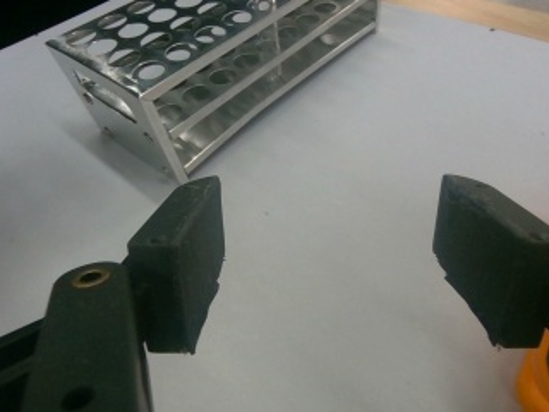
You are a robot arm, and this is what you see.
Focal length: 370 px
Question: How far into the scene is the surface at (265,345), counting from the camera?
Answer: About 18.2 cm.

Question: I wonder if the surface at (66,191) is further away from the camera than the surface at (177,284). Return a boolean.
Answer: True

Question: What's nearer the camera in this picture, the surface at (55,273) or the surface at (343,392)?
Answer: The surface at (343,392).

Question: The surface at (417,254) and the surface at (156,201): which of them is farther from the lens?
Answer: The surface at (156,201).

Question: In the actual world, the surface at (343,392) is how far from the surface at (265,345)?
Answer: About 4.3 cm.

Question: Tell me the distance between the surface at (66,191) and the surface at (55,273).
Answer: About 6.7 cm.

